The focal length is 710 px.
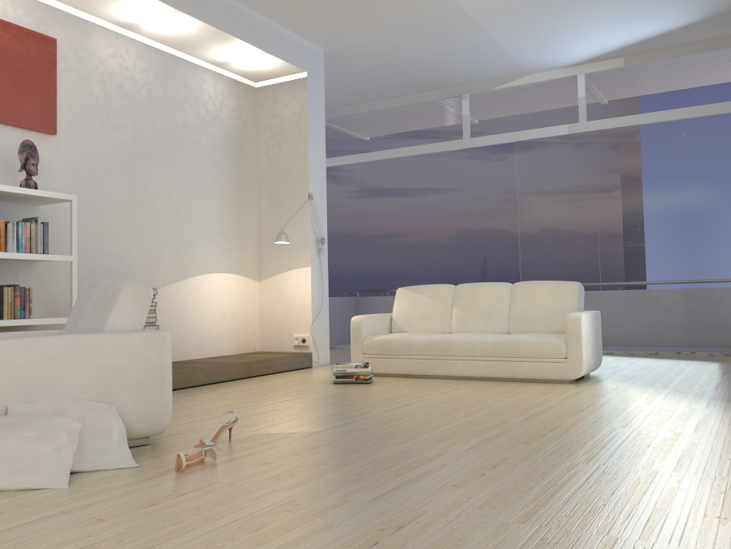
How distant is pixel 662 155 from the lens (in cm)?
838

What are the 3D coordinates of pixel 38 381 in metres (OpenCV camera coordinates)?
(-1.46, 0.48, 3.15)

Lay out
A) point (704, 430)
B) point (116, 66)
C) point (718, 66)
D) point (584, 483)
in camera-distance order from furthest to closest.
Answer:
point (718, 66)
point (116, 66)
point (704, 430)
point (584, 483)

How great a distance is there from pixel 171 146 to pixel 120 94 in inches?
28.4

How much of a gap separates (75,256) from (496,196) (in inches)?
427

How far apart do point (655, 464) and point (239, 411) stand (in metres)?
2.63

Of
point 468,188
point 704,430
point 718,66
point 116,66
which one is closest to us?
point 704,430

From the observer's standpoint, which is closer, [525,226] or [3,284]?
[3,284]

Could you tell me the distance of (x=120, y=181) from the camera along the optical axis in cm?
632

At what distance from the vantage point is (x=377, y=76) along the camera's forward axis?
29.8 feet

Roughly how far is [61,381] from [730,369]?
5851mm

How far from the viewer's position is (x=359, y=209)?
563 inches

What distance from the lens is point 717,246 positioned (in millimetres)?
8083

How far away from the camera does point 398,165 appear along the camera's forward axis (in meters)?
14.5

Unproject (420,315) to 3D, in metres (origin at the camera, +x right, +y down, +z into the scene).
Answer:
(0.54, 0.40, 7.01)

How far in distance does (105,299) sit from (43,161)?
2.58 meters

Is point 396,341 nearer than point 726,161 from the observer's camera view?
Yes

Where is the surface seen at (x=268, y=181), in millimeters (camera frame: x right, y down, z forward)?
(-1097, -1047, 7974)

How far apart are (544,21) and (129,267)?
4872mm

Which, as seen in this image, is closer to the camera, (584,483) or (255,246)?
(584,483)

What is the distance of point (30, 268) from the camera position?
551 centimetres

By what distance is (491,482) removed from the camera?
274 centimetres

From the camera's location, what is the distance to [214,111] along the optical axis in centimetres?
745
